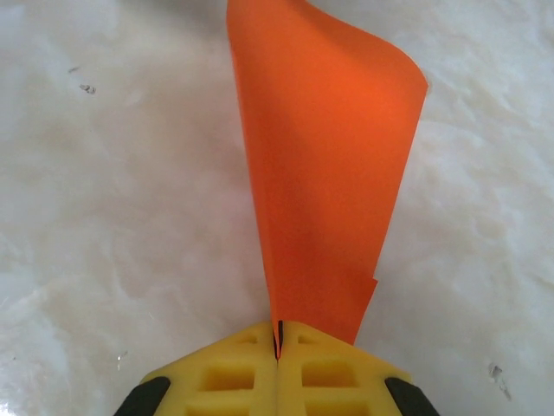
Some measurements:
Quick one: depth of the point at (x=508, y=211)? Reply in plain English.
The point at (x=508, y=211) appears at a camera distance of 143 mm.
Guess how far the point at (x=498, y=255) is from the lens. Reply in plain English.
The z-distance from the camera to the point at (x=498, y=255) is 134 mm.
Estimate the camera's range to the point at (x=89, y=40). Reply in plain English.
Measured from the camera, the point at (x=89, y=40) is 132 mm away.
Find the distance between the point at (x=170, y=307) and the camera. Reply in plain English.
The distance from the camera to the point at (x=170, y=307) comes out to 105 mm.
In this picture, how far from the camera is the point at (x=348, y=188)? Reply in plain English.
The depth of the point at (x=348, y=188) is 131 mm.
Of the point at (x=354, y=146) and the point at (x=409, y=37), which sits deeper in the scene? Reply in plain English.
Of the point at (x=354, y=146) and the point at (x=409, y=37), the one sitting further away is the point at (x=409, y=37).
